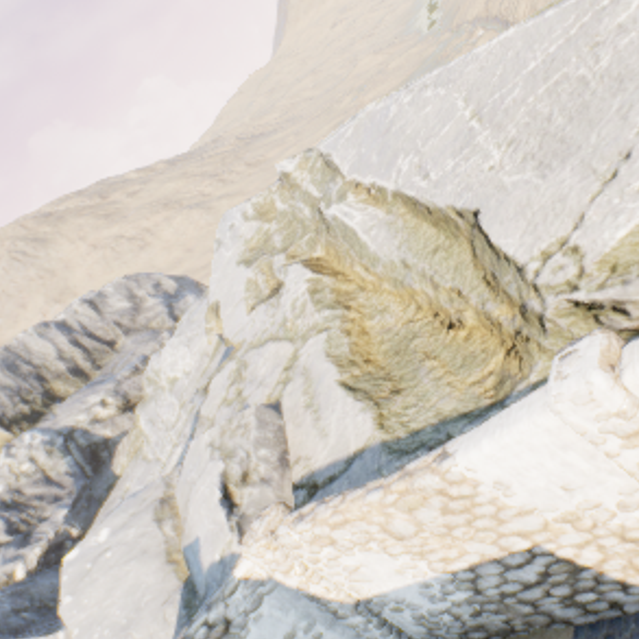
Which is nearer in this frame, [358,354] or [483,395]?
[483,395]

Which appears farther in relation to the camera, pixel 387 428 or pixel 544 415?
pixel 387 428

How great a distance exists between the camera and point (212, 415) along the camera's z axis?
19.0 meters

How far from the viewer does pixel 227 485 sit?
43.4 ft

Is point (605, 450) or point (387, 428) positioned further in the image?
point (387, 428)

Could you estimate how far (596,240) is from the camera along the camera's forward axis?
26.4 ft

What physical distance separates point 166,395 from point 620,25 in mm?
18240

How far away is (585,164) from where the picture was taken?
8572mm

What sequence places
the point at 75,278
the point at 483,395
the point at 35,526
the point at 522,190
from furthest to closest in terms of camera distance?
the point at 75,278
the point at 35,526
the point at 483,395
the point at 522,190

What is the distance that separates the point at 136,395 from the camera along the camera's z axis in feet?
100

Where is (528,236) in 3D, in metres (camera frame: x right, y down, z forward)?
(2.89, -1.13, 9.21)

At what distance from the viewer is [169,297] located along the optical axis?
41272 mm

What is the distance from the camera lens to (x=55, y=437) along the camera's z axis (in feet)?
93.4

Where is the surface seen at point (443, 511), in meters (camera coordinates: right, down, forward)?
(1.50, 2.13, 8.45)

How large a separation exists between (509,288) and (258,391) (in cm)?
798

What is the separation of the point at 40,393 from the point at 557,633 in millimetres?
27967

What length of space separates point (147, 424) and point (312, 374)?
11.6m

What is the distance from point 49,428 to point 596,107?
82.0ft

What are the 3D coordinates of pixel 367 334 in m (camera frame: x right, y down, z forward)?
(1.01, 0.22, 13.85)

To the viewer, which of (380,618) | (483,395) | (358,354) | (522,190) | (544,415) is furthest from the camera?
(358,354)

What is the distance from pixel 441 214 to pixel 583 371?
630 centimetres

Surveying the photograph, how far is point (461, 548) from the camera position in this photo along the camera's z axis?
29.1ft

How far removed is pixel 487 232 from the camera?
10140 mm
